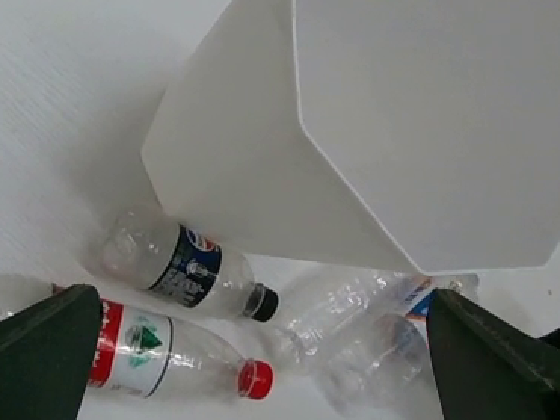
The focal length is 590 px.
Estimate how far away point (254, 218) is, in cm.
35.2
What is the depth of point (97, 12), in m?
0.483
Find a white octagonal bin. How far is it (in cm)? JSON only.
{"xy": [388, 106], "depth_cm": 42.7}
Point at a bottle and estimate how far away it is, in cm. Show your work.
Pixel: (150, 251)
Opposite edges: (176, 302), (209, 240)
Size in pixels = √((209 − 176)² + (302 − 240)²) = 70 px
Physical size ≈ 5.3 cm
Depth = focal length × physical size / size in pixels = 590 × 5.3 / 70 = 44.7 cm
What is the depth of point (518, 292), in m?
0.718
